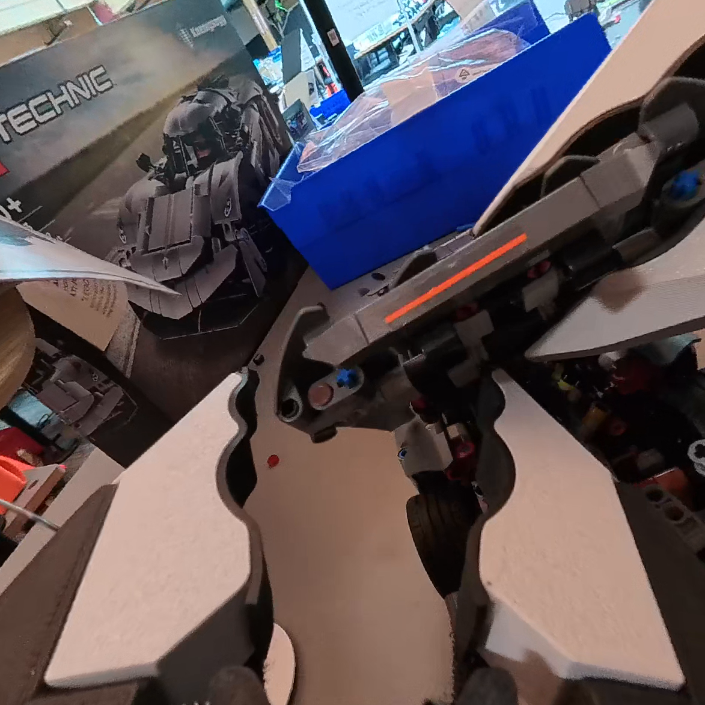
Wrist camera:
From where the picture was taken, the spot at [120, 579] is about 6.9 centimeters away.
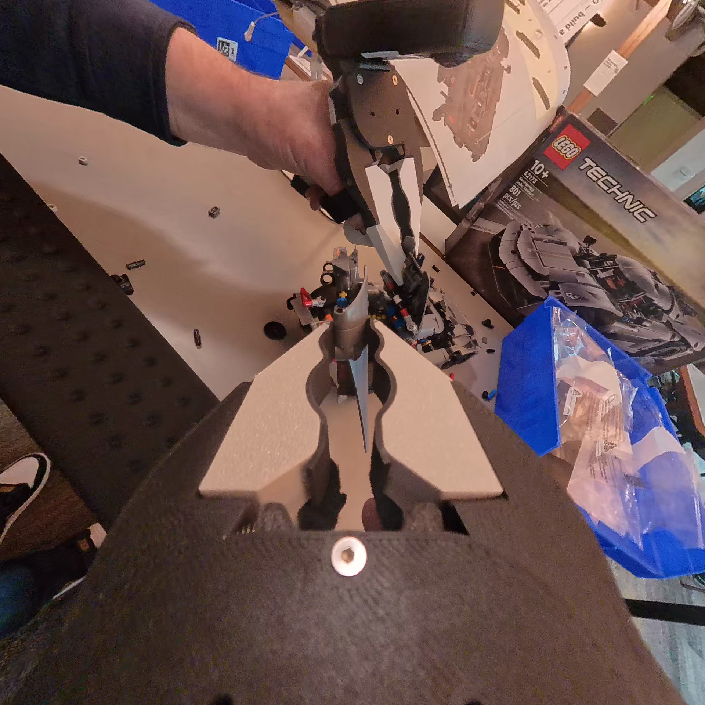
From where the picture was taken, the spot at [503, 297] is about 55.7 centimeters away.
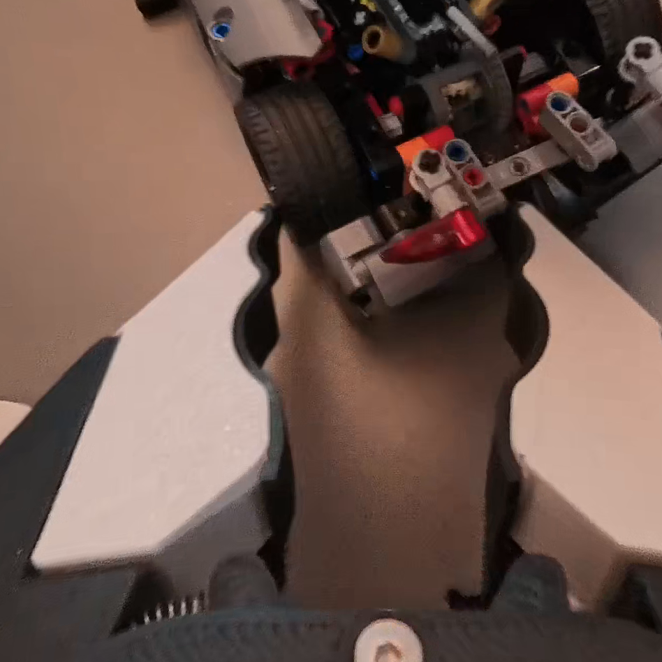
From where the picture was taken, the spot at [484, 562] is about 14.7 centimeters away.
